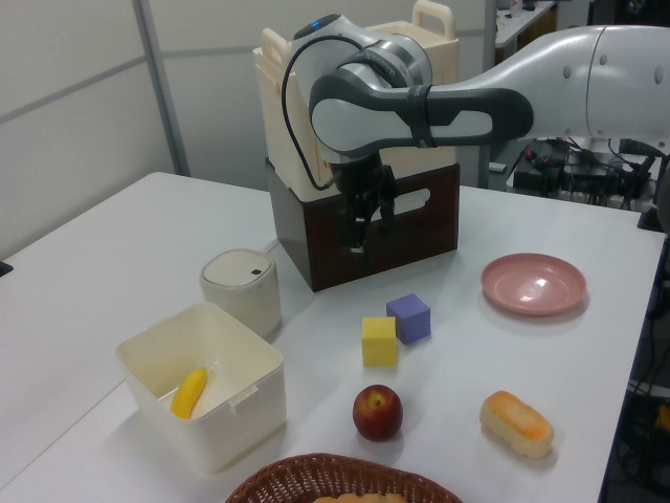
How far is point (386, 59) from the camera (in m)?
0.74
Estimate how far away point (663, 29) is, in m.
0.60
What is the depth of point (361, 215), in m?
0.94
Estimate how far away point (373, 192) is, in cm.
94.8
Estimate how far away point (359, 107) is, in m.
0.70
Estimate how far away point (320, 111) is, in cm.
72.0
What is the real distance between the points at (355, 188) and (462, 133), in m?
0.26
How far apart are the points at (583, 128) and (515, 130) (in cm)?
6.7
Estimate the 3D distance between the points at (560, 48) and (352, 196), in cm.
36.7
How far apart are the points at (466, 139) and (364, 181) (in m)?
0.25
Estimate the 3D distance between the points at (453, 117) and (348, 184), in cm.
26.9
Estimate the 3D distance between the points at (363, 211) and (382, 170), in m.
0.07
